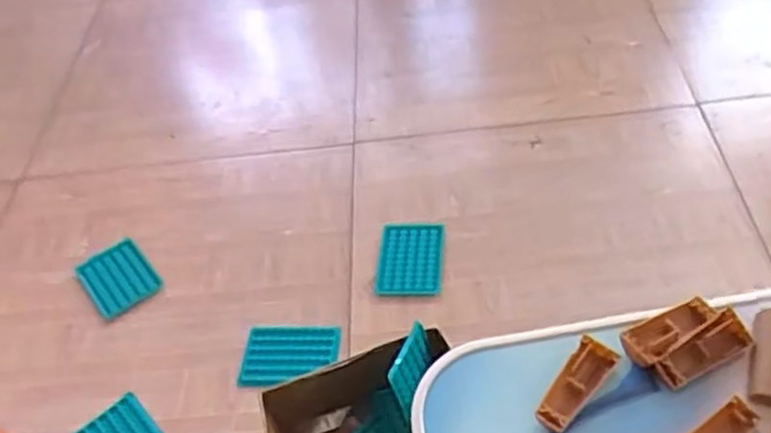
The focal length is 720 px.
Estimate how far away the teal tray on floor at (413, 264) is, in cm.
107.0
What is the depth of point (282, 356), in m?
0.961
